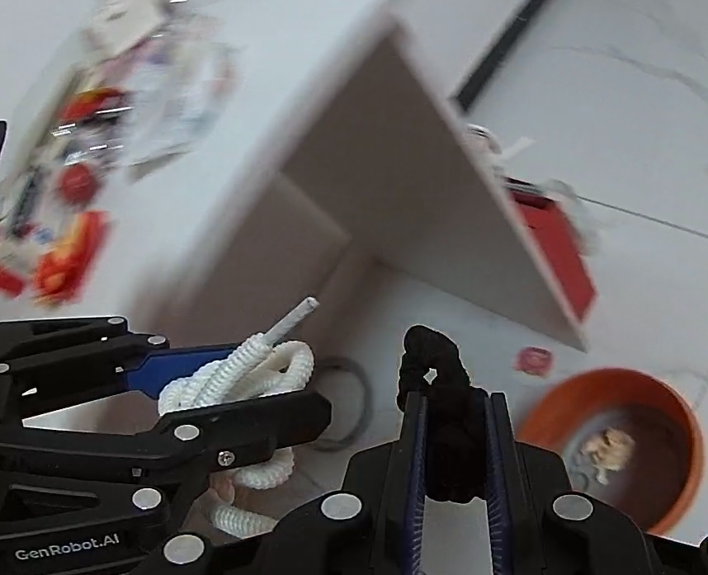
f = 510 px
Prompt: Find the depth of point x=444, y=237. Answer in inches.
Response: 27.0 in.

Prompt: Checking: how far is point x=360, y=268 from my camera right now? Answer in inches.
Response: 44.9 in.

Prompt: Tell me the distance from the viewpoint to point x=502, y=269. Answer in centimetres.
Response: 66.6 cm.

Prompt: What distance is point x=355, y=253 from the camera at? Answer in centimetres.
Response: 112.3 cm.

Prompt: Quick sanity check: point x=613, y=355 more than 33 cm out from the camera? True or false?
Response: True.

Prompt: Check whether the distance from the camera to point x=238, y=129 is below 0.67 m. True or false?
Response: True.

